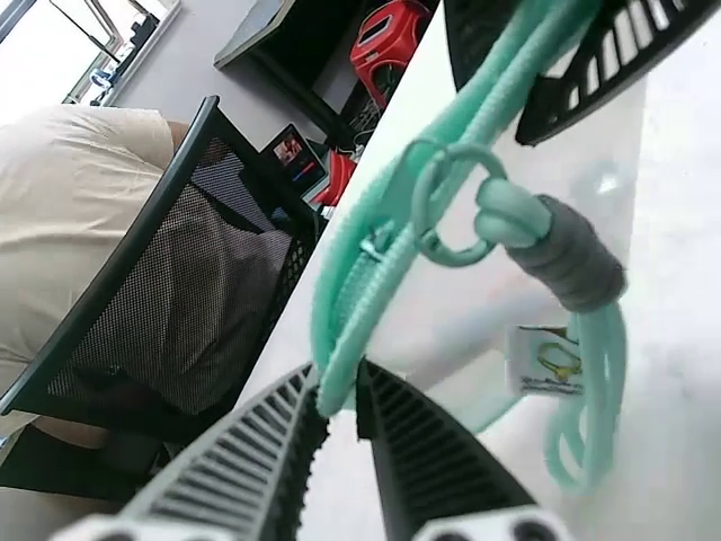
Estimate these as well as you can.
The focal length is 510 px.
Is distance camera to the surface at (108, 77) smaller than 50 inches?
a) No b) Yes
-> a
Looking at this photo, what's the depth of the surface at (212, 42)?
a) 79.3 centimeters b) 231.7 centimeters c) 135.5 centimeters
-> b
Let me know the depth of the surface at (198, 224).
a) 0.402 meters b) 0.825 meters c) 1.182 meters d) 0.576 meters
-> b
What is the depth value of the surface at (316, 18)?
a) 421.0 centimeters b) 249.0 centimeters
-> b
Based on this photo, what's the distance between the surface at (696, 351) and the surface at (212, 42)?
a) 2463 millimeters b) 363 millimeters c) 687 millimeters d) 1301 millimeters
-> a
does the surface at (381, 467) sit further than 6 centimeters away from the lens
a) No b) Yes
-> b
